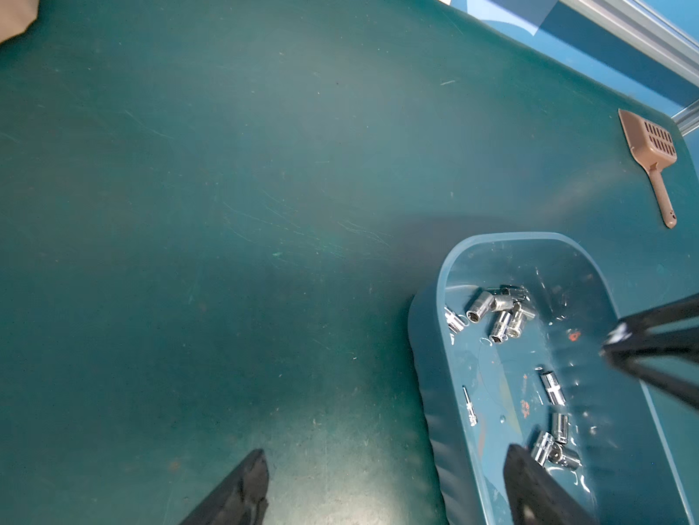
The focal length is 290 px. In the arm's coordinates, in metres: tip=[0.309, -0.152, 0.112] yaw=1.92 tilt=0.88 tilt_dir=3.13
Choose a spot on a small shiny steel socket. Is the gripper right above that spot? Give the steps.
Small shiny steel socket: at (479, 307)
Going straight down, the gripper lands at: (325, 412)
Offset right in the picture ≈ 0.115 m
Offset up in the picture ≈ 0.068 m
Picture right, in the arm's axes = (cos(yaw), sin(yaw)) = (cos(1.92), sin(1.92)) = (-0.342, 0.940)
Picture up, in the arm's axes = (-sin(yaw), cos(yaw)) = (-0.940, -0.342)
Move = offset right × picture right + offset up × picture up = 0.115 × (-0.342, 0.940) + 0.068 × (-0.940, -0.342) = (-0.103, 0.085) m
Goal = tip + move = (0.309, -0.152) + (-0.103, 0.085) = (0.206, -0.067) m
Distance to move = √((-0.103)² + 0.085²) = 0.134 m
Lined up (within 0.02 m)? 0.134 ≥ 0.02, so no
